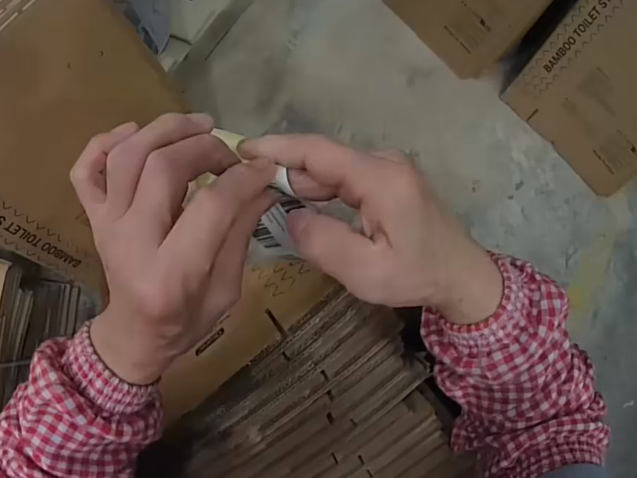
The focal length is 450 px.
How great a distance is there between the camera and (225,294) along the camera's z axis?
22.0 cm

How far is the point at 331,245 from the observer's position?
0.198 m

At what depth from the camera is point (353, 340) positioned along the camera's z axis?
13.94 inches

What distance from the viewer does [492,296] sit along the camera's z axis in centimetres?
23.0

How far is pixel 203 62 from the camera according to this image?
0.797 metres

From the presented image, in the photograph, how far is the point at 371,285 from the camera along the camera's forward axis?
0.199 m

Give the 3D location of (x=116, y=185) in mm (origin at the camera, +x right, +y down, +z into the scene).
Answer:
(-89, -24, 184)

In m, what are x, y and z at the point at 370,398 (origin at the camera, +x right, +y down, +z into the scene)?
(0.046, 0.129, 0.352)

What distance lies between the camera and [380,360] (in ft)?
1.166

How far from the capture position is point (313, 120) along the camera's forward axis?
32.28 inches

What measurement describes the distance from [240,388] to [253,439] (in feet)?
0.148

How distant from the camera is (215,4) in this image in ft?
2.369

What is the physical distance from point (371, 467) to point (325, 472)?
0.128 ft

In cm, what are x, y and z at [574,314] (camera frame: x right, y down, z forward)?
(54.5, 15.6, 82.5)
